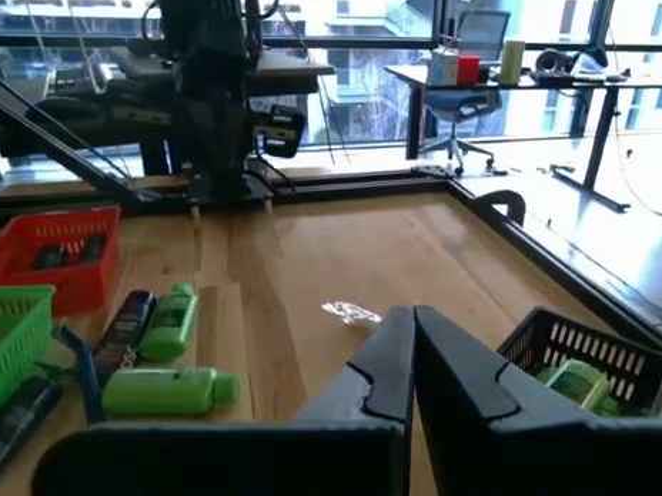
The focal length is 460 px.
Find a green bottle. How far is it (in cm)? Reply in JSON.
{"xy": [163, 344], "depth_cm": 40.0}
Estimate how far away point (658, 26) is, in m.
4.129
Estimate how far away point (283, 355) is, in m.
0.420
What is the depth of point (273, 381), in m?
0.390
